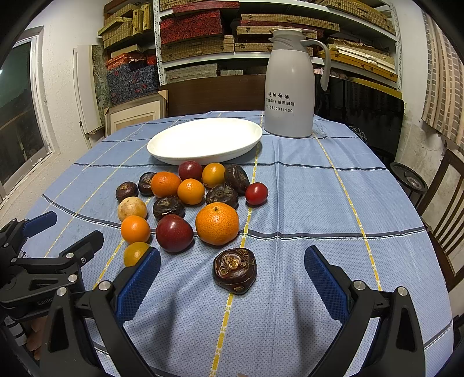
Q1. Jaw opening for the large orange near x=216, y=221? Roughly is fine.
A1. Close to 44 millimetres.

Q2. Depth to the white plate near x=205, y=141, please. Roughly is fine.
A2. Close to 412 millimetres.

